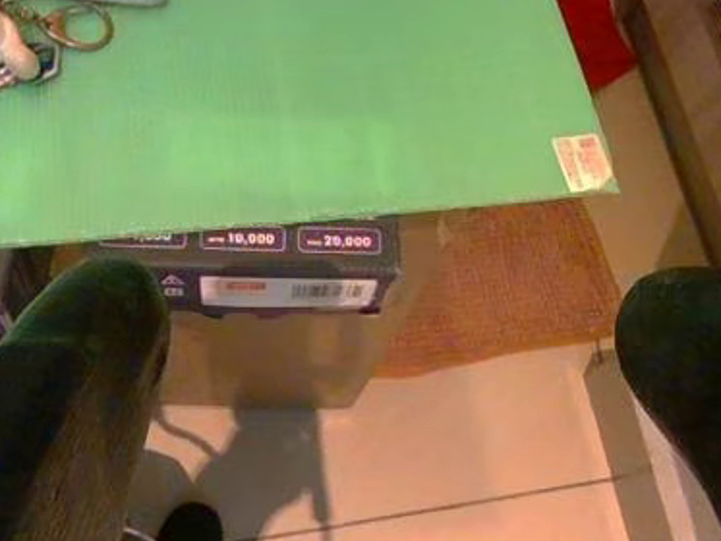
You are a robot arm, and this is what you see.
foreground pick, pixel (x=662, y=254) vs pixel (x=335, y=14) ... Pixel (x=335, y=14).
camera depth of pixel (x=310, y=132) ... 12.8 in.
camera distance difference pixel (x=395, y=379) vs pixel (x=410, y=37) ... 18.7 in.
